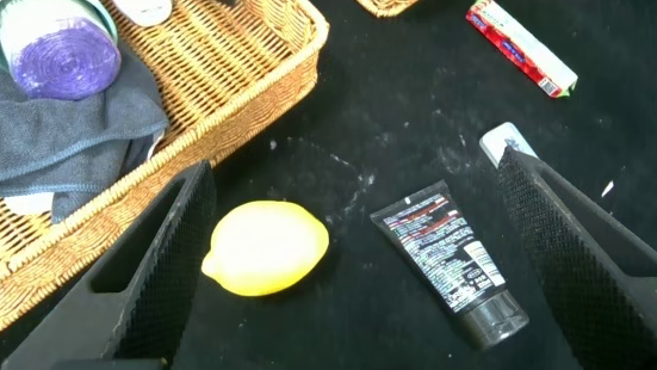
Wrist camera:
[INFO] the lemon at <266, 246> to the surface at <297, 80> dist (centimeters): 14.3
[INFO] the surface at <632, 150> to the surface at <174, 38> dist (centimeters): 46.3
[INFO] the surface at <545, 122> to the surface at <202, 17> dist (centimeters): 35.2
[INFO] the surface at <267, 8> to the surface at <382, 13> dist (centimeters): 12.2
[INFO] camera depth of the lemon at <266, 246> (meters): 0.255
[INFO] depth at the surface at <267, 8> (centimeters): 34.5
